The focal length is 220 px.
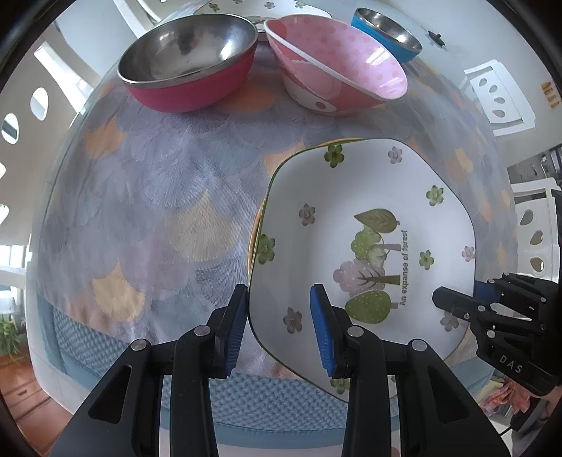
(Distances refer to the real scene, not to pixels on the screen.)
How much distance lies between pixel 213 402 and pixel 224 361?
3.81 inches

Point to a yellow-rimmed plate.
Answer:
(253,229)

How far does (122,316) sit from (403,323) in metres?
0.220

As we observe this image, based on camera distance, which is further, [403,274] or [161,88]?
[403,274]

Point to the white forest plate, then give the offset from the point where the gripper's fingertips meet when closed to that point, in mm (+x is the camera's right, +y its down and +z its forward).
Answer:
[355, 246], offset (57, -27, 24)

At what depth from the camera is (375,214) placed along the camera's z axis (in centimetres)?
15.9

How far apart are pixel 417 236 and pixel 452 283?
5.9 centimetres

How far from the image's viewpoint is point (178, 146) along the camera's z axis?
14.1cm

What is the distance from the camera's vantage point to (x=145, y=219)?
13.0cm

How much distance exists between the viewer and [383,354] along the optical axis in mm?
61

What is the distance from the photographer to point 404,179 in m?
0.150

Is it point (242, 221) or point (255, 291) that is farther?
point (242, 221)

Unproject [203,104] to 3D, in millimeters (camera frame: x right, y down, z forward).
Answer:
(-57, -99, 136)

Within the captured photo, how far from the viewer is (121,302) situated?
0.118 metres

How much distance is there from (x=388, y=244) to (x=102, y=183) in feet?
0.774

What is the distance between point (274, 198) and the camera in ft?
0.421

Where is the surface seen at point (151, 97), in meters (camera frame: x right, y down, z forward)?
(-0.086, -0.093, 0.105)

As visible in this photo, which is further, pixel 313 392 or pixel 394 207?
pixel 394 207

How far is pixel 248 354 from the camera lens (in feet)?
0.422
